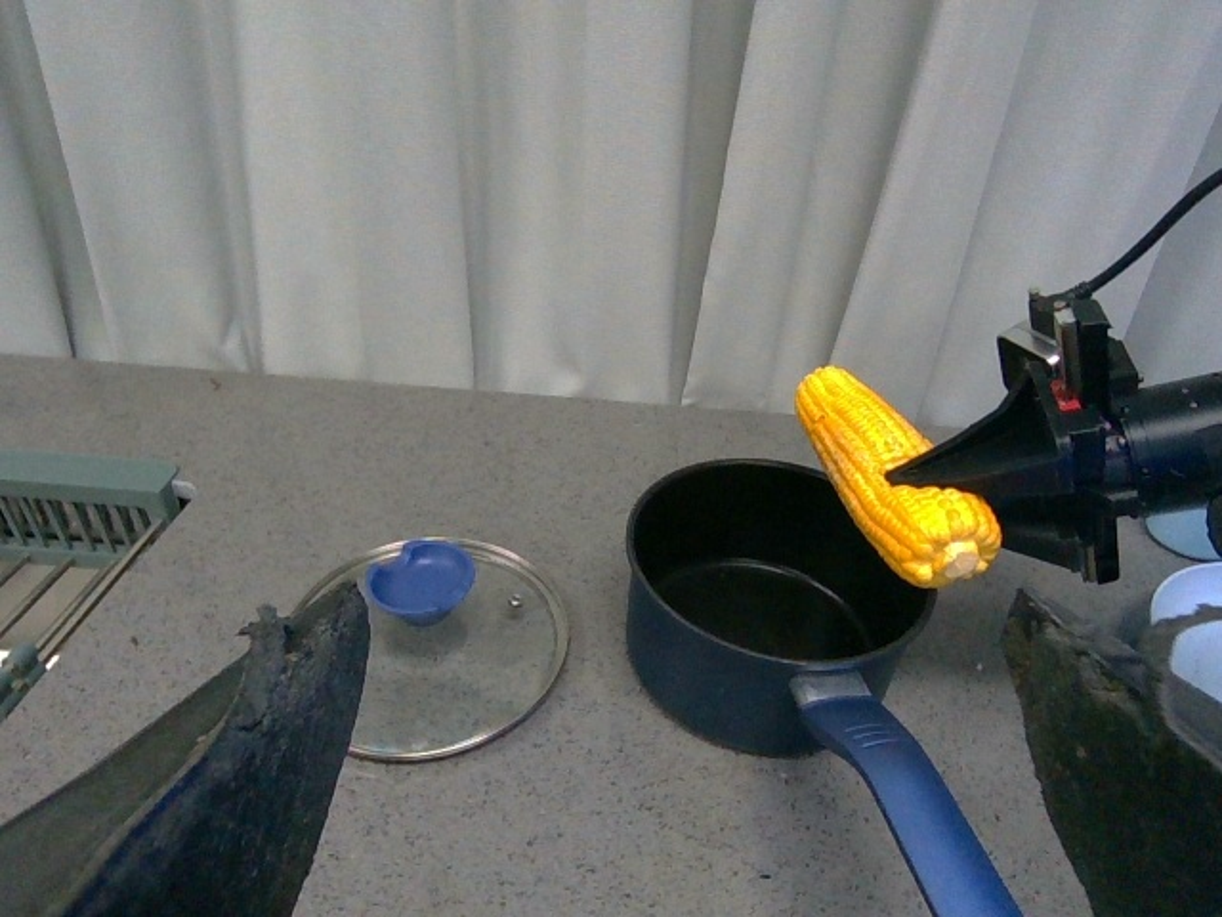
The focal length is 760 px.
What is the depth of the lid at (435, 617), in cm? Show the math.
True span ≈ 12.5 cm
Edges: (411, 541), (477, 746)
Span in pixels = √((477 − 411)² + (746 − 541)²) = 215 px
Depth = focal length × true span ÷ span in pixels = 760 × 12.5 ÷ 215 = 44.2 cm
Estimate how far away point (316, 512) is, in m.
0.560
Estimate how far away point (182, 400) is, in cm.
68.3
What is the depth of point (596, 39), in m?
0.547
